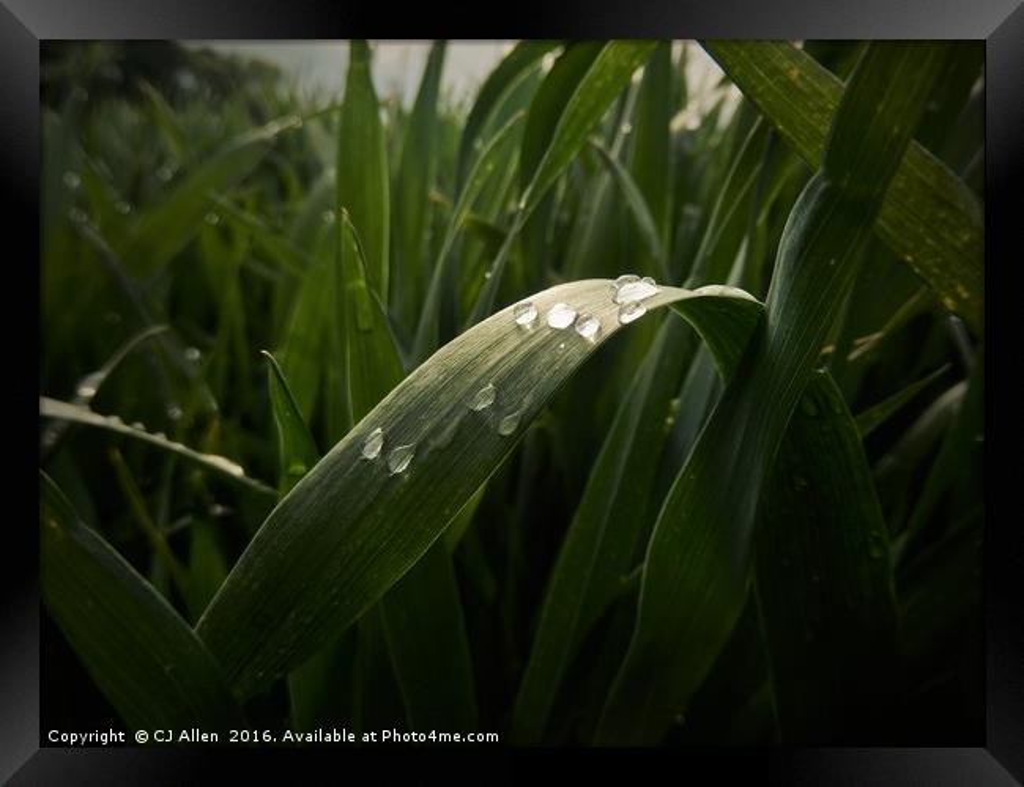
Operator: How far is the green leaf seen at column 761, row 408 from where the picture was taken, in centimeters?
Robot: 18.5
